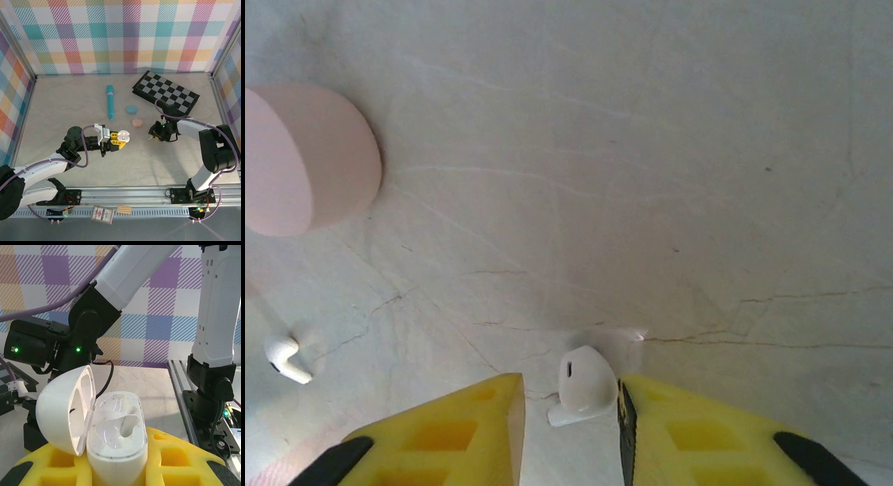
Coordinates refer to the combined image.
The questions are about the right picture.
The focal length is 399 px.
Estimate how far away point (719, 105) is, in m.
0.07
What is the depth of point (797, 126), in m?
0.06
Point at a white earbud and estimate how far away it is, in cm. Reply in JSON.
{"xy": [584, 380], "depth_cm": 9.5}
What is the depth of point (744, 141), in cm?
6.6
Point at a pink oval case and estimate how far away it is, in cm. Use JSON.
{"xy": [306, 157], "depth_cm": 9.5}
